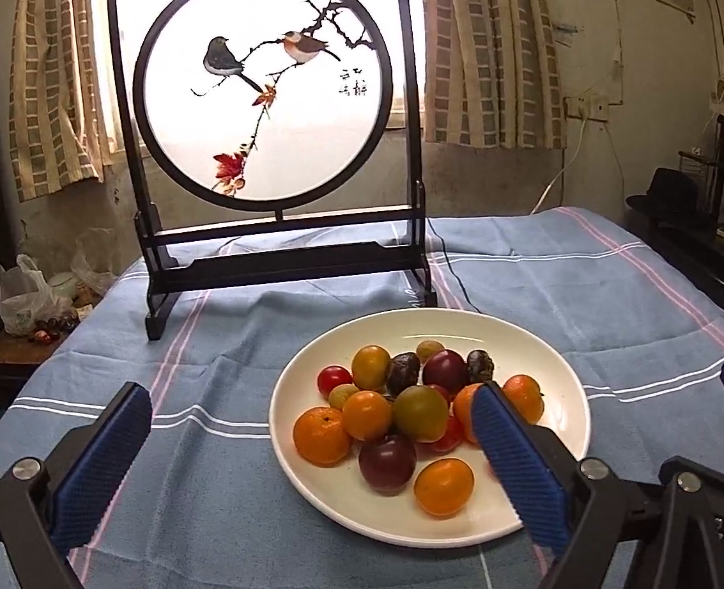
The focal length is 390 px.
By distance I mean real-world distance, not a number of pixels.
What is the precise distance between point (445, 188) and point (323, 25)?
0.853 metres

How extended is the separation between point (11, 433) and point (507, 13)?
125.8cm

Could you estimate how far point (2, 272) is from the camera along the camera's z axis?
2.671 ft

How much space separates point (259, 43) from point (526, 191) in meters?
1.032

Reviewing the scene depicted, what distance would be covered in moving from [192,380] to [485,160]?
3.502 feet

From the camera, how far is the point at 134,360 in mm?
380

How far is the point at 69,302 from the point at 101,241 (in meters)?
0.248

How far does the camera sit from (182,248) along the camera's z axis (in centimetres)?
63.2

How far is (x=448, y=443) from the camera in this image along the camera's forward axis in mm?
269

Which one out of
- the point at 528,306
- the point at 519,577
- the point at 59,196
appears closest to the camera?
the point at 519,577

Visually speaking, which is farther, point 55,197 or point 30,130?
point 55,197

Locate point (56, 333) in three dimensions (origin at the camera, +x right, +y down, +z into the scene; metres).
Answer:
(-0.878, 0.126, 0.885)

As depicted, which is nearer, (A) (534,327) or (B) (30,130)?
(A) (534,327)

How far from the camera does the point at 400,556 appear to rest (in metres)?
0.208

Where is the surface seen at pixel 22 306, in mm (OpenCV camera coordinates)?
(-973, 49, 824)

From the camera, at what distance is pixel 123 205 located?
3.579 feet

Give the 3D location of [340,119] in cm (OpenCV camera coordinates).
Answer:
(-2.0, -20.0, 41.9)

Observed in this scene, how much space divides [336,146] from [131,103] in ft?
0.801

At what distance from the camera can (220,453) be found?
0.914 ft

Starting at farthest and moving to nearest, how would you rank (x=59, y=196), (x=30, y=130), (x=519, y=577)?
(x=59, y=196)
(x=30, y=130)
(x=519, y=577)

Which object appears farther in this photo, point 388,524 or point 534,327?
point 534,327

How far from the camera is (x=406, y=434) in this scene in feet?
0.831

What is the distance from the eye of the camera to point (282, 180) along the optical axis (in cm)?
43.8
